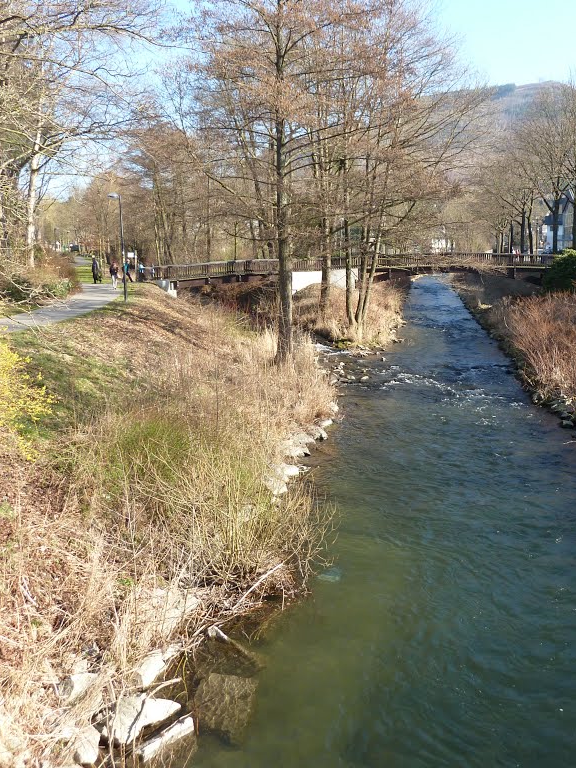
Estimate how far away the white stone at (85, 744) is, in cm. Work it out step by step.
Endpoints: (88, 726), (85, 767)
Real size ≈ 31.5 cm
Size in the image = √((88 - 85)² + (767 - 726)²) = 41 px
Focal length ≈ 660 px
Distance = focal length · real size / size in the image = 660 · 31.5 / 41 = 507.1 cm
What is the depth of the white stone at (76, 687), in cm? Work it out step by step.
Endpoints: (61, 700), (97, 673)
Real size ≈ 36.3 cm
Size in the image = √((97 - 61)² + (700 - 673)²) = 45 px
Distance = focal length · real size / size in the image = 660 · 36.3 / 45 = 532.4 cm
